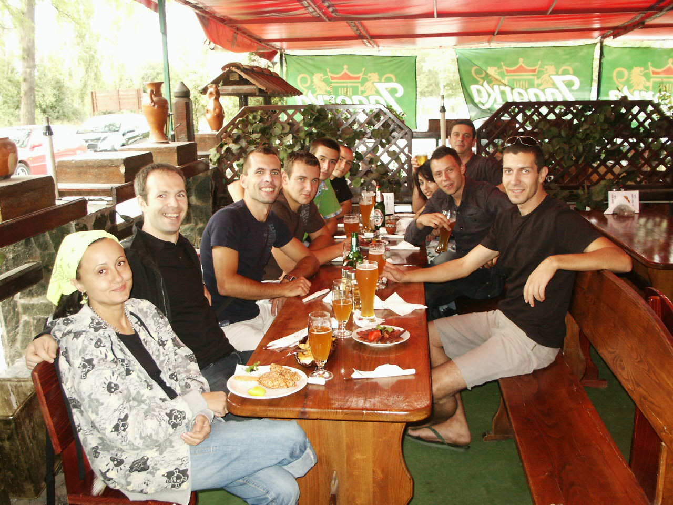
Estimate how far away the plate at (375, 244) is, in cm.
390.5
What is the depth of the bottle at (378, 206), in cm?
414.8
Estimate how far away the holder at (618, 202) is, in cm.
480.0
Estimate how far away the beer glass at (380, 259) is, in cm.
309.7
